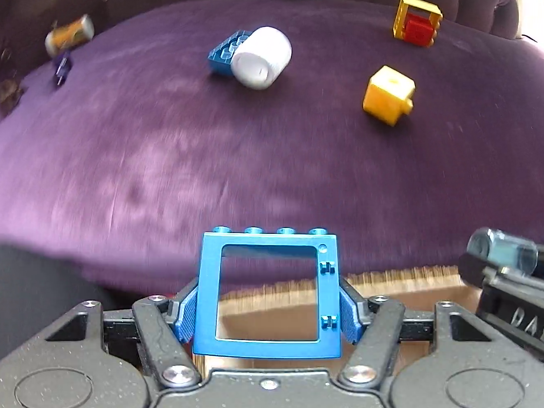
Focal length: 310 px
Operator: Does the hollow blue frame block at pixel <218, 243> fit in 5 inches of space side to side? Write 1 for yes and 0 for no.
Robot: 1
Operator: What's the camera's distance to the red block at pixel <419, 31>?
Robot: roughly 13.6 inches
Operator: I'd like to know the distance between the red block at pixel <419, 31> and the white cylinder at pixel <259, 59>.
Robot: roughly 10.2 inches
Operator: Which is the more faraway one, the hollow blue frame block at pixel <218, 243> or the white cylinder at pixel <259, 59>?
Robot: the white cylinder
